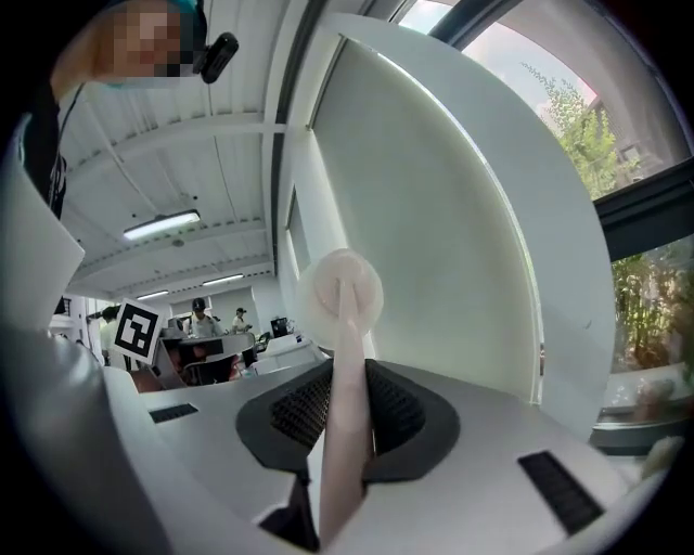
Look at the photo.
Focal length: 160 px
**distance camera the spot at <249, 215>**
It's about 280.9 centimetres away.

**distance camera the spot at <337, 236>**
It's about 102.1 centimetres away.

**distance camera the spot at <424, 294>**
It's about 57.2 centimetres away.

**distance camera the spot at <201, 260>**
It's about 368.6 centimetres away.

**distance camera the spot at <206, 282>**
It's about 407.4 centimetres away.

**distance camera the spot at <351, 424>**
It's about 7.5 centimetres away.

